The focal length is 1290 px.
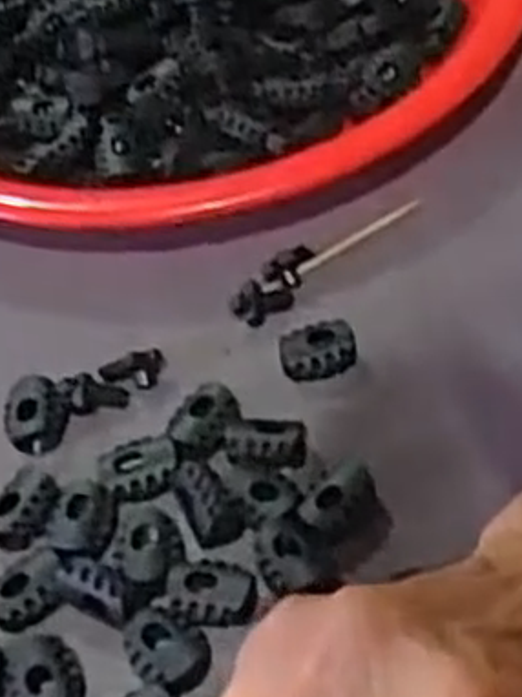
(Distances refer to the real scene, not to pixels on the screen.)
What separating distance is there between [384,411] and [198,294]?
0.232 feet

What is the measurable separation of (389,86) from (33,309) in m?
0.133

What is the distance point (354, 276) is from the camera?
1.273 ft

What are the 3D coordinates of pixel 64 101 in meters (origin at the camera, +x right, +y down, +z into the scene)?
(-0.064, -0.080, 0.430)

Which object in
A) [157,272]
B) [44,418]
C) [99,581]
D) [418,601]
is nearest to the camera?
[418,601]

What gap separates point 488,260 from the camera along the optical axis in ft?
1.269

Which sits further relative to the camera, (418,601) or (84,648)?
(84,648)

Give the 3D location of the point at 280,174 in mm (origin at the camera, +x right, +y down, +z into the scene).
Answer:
(6, -53, 394)

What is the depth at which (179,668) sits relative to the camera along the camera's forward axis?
1.018ft

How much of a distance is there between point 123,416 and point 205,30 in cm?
14.6

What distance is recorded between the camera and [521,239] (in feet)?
1.279

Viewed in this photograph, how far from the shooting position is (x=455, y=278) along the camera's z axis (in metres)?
0.384

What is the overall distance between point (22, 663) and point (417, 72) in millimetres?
227

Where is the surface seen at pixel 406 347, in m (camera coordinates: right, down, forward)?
(0.042, 0.000, 0.372)

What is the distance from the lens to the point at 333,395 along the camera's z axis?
1.203 feet

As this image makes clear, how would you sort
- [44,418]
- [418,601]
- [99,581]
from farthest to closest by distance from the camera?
[44,418] > [99,581] > [418,601]

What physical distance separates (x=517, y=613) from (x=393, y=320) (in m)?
0.150

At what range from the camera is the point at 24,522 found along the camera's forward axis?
1.130 ft

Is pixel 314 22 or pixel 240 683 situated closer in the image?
pixel 240 683

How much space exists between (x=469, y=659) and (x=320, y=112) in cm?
24.2

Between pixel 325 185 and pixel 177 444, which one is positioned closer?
pixel 177 444

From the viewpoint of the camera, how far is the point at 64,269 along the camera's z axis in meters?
0.412

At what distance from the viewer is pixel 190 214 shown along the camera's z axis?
1.288 ft
